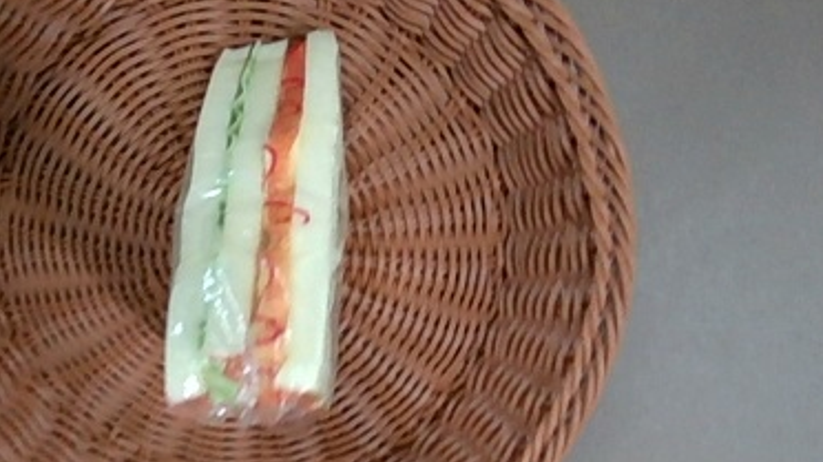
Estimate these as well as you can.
If the robot shifts sideways to the camera's right, does it go away from or toward the sandwich? away from
Turn this picture through a full turn: is the sandwich then on the right or left of it? left
If a report wrongly lists one of the basket near column 501, row 326 or the sandwich as the larger, which one does it list? the sandwich
If each were laid down on its own shelf, which would need the shorter shelf, the sandwich or the basket near column 501, row 326? the sandwich
